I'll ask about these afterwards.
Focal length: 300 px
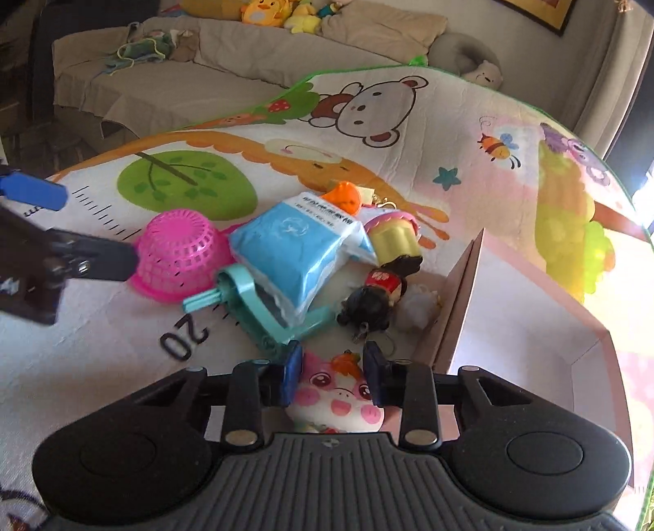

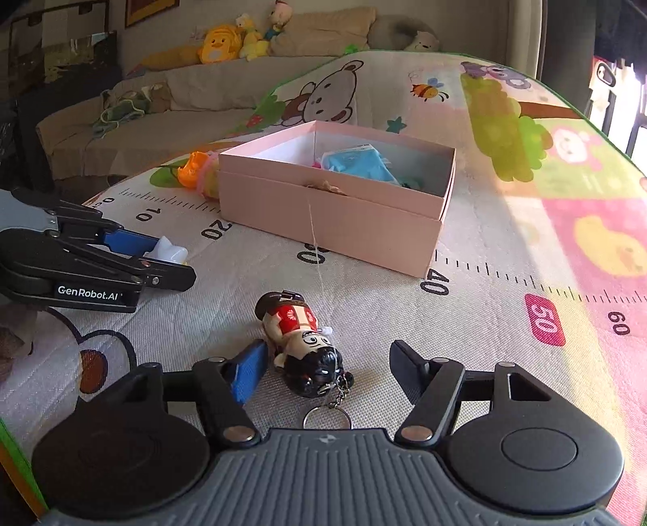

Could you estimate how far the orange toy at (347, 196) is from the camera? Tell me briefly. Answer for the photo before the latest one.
About 27.7 centimeters.
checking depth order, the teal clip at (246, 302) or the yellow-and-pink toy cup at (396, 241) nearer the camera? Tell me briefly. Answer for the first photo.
The teal clip is in front.
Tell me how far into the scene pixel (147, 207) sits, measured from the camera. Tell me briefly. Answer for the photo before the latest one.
Its depth is about 23.5 centimeters.
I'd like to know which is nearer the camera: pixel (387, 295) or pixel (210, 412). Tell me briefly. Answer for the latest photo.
Closer: pixel (210, 412)
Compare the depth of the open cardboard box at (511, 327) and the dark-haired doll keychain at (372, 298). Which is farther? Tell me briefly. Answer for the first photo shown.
My answer is the open cardboard box.
